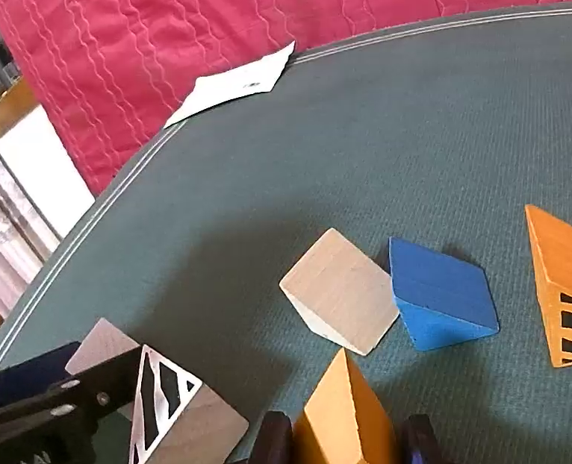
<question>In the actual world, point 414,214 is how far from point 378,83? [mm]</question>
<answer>171</answer>
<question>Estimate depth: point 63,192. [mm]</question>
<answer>1473</answer>
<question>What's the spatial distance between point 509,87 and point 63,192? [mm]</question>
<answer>1527</answer>
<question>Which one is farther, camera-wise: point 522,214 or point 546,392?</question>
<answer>point 522,214</answer>
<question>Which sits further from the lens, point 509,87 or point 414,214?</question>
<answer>point 509,87</answer>
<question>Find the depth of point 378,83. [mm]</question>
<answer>329</answer>
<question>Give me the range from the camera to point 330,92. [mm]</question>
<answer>352</answer>
